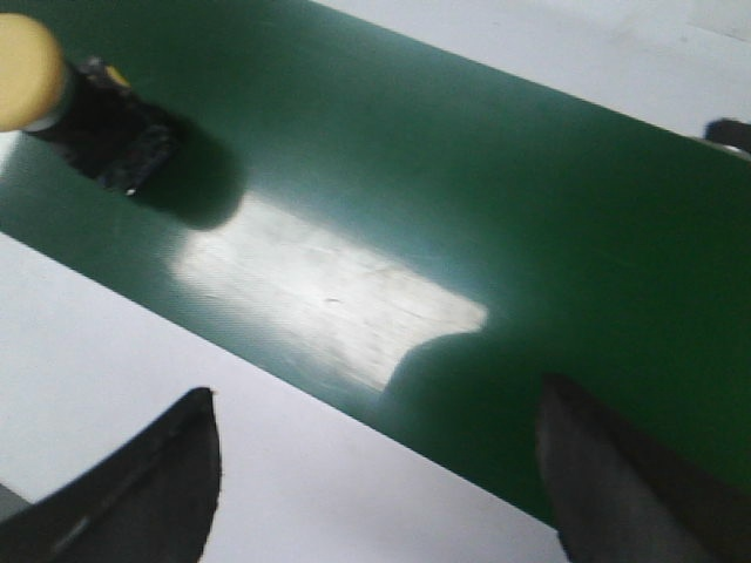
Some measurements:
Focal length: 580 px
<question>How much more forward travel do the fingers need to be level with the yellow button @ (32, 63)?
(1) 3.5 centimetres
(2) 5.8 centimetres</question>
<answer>(2) 5.8 centimetres</answer>
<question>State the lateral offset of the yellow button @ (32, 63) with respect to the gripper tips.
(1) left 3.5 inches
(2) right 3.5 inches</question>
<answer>(1) left 3.5 inches</answer>
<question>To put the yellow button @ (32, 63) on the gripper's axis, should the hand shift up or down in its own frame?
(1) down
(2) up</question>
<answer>(2) up</answer>
